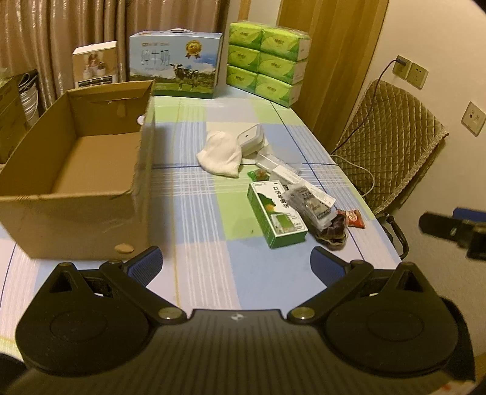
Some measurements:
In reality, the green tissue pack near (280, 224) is 2.2in wide.
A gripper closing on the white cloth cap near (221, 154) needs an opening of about 3.1in.
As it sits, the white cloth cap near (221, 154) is 2.0in tall.
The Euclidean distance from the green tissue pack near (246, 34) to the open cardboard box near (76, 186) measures 25.9in.
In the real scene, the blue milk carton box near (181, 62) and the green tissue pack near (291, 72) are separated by 13.1in, point to point.
